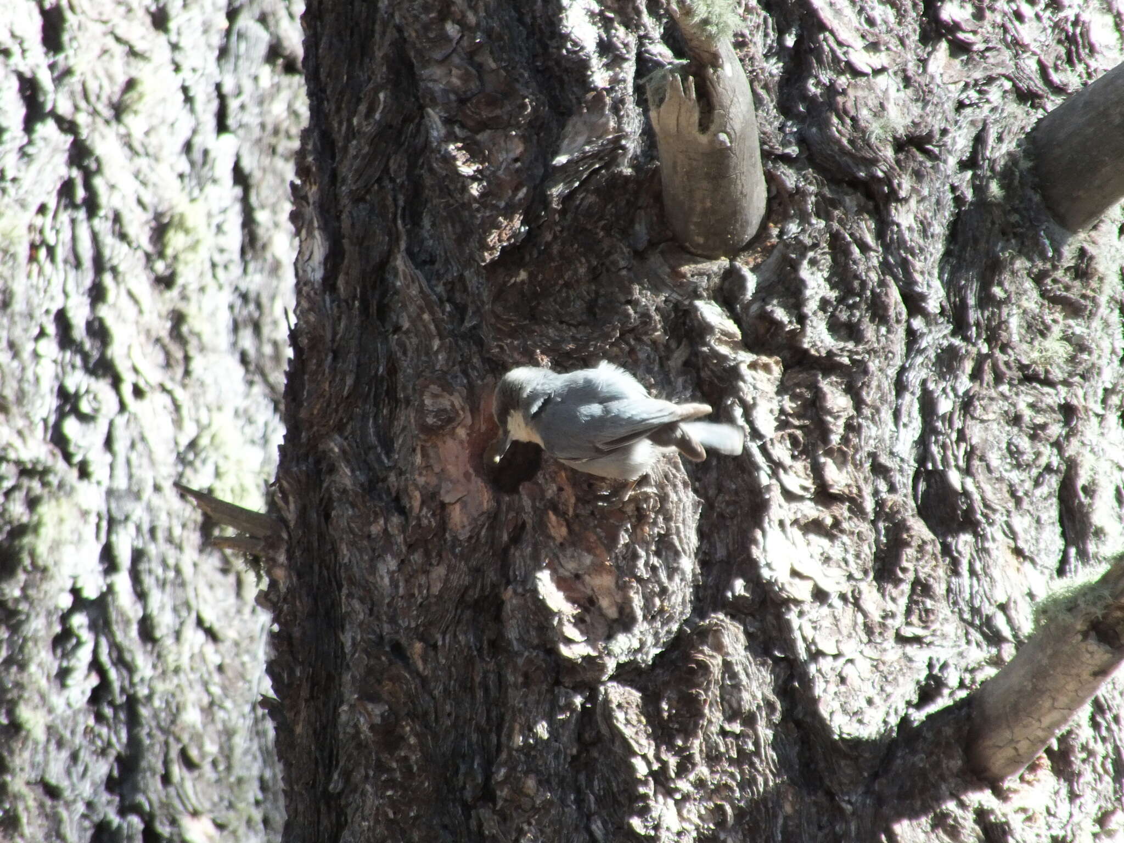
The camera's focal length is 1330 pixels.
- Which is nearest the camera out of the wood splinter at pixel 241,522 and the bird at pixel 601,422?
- The bird, it seems.
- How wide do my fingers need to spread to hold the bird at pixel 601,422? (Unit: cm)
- Best guess: 4.2 centimeters.
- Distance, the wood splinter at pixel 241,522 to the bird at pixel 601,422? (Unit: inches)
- approx 8.0 inches
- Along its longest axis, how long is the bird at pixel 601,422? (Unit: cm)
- 9.5 centimeters.
